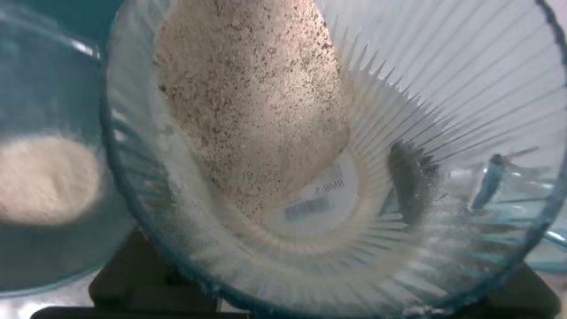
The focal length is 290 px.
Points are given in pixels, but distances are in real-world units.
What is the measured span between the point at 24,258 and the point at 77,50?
163mm

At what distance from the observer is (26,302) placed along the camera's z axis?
20.6cm

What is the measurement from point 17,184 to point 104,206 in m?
0.059

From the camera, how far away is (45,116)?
0.219 meters

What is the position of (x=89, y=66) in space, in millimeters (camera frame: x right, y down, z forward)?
(-161, -80, 238)

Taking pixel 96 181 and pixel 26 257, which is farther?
pixel 96 181

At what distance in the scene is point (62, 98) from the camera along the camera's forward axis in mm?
226

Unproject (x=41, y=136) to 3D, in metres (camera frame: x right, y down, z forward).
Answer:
(-0.183, -0.020, 0.216)

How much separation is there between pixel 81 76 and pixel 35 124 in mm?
51

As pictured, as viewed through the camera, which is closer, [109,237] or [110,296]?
[110,296]

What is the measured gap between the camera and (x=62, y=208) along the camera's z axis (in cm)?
21.6

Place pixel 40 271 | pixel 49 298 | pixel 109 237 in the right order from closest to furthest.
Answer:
pixel 40 271 < pixel 109 237 < pixel 49 298

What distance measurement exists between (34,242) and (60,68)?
135mm

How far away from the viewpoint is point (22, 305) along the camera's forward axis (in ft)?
0.673

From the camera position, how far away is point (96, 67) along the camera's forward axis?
0.790ft

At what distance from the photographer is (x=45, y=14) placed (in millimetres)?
217

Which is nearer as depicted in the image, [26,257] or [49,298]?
[26,257]

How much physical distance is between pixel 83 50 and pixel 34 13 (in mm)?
36

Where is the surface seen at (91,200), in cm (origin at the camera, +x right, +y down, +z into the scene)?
(-15.0, 3.0, 22.5)

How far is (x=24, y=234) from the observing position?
7.41 inches

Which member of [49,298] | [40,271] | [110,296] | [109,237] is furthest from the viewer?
[49,298]

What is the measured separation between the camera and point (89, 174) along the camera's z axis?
0.230 meters

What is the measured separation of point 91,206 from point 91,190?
1.4 cm
